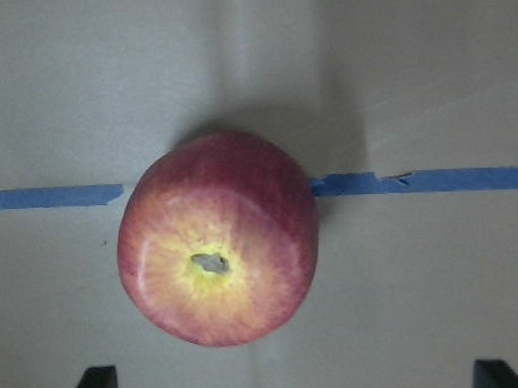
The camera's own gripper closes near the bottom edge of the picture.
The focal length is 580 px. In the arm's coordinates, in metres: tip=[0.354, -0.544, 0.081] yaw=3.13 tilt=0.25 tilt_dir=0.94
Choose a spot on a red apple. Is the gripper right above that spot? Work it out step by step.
Red apple: pixel (219, 229)
Going straight down, the gripper lands at: (299, 314)
Gap right in the picture ≈ -0.025 m
Gap up in the picture ≈ 0.030 m
Picture right, in the arm's axes = (cos(yaw), sin(yaw)) = (cos(3.13), sin(3.13)) = (-1.000, 0.012)
Picture up, in the arm's axes = (-sin(yaw), cos(yaw)) = (-0.012, -1.000)
Move = gap right * picture right + gap up * picture up = -0.025 * (-1.000, 0.012) + 0.030 * (-0.012, -1.000) = (0.025, -0.030) m
Goal = tip + move = (0.354, -0.544) + (0.025, -0.030) = (0.379, -0.574) m
Distance to move = sqrt(0.025^2 + (-0.030)^2) = 0.039 m
Lined up (within 0.02 m)? 0.039 >= 0.02, so no
